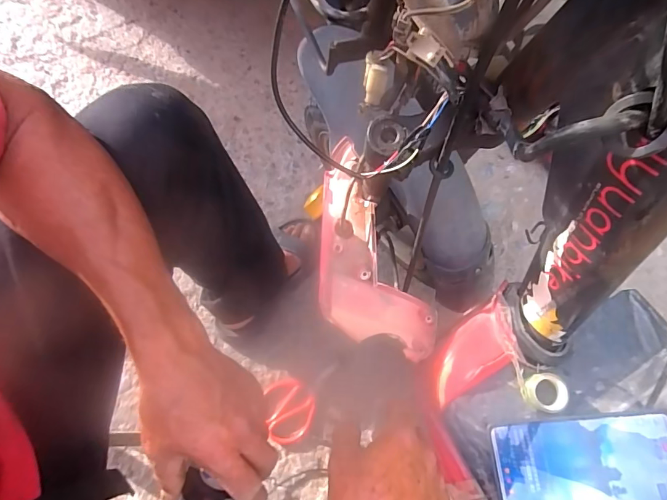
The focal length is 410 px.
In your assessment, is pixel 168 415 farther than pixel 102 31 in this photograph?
No

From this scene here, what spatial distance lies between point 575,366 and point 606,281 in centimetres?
18.5

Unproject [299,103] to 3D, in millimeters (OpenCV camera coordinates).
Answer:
(-81, -363, 1037)

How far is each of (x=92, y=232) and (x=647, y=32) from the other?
1.207ft

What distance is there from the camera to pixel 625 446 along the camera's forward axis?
13.77 inches

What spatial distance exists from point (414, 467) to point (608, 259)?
0.202 meters

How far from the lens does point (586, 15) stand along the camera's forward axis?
174 millimetres

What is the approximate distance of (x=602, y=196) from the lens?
21.9 centimetres

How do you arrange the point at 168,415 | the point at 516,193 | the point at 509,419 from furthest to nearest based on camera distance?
the point at 516,193 > the point at 509,419 > the point at 168,415

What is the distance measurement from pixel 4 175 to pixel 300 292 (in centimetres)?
56.1

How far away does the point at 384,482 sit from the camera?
11.64 inches

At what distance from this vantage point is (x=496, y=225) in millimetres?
869

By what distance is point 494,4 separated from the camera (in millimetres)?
189

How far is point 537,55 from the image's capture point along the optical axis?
0.679 ft

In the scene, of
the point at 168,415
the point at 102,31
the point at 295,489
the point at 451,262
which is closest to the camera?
the point at 168,415

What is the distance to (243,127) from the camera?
102.7 centimetres

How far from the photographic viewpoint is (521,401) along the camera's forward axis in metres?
0.404

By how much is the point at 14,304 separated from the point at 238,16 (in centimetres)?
100.0

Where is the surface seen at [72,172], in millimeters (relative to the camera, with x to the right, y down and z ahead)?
(-201, -60, 336)

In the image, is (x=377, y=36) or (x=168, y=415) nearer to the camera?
(x=377, y=36)

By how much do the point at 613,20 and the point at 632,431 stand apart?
1.154 ft

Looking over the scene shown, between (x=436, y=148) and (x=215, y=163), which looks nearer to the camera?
(x=436, y=148)

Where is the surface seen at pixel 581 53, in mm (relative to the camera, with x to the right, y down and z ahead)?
(116, -91, 186)
